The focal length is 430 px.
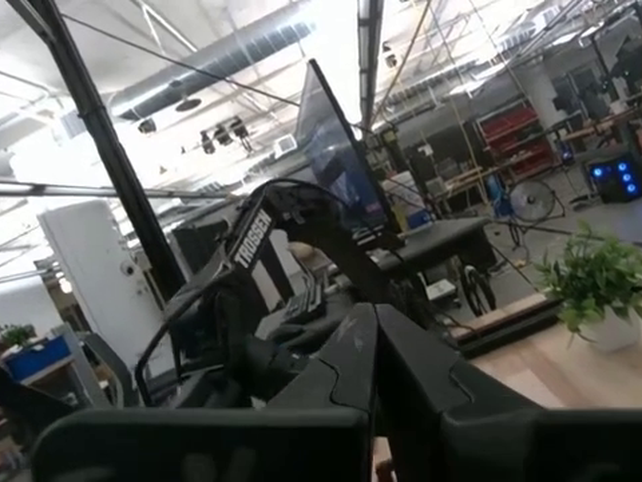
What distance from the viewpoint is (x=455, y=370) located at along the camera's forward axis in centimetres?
6.9

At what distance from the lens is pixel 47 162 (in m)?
3.801

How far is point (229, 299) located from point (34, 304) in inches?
183.44

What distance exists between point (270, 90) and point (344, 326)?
4.690 meters

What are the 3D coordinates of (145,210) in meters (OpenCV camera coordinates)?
(-0.295, -0.051, 0.739)

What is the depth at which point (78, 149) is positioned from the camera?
3.715m

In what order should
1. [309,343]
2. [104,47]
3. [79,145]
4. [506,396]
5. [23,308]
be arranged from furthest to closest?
[23,308]
[79,145]
[104,47]
[309,343]
[506,396]

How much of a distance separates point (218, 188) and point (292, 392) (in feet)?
15.458

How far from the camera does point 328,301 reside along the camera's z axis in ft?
4.528

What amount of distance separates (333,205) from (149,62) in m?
3.356

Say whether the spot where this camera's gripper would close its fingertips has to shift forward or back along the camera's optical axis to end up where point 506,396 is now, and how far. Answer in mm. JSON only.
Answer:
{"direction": "back", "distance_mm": 48}

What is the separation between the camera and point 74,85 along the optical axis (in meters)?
0.704

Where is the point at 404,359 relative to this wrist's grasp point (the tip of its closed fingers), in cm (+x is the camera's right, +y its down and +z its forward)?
(0.1, 0.1, -3.3)

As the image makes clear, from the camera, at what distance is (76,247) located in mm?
3515

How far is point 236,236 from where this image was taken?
1.651 feet

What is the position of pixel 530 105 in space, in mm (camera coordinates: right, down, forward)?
(2056, -1332, 4207)

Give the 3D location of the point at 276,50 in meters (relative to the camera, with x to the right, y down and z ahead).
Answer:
(-0.360, -1.541, 3.529)

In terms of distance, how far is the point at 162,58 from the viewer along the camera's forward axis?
3.342 m

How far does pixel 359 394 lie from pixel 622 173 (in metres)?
4.739

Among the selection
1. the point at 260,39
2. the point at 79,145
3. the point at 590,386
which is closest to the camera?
the point at 590,386

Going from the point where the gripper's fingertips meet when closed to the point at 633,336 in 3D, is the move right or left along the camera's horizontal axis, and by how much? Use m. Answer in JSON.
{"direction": "right", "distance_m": 0.405}

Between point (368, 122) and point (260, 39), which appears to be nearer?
point (260, 39)

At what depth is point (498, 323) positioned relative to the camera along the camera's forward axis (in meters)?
0.784

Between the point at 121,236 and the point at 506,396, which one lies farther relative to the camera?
the point at 121,236

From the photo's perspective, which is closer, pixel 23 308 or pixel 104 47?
pixel 104 47

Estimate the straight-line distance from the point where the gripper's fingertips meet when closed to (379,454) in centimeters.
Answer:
56.6

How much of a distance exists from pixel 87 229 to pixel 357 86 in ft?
9.082
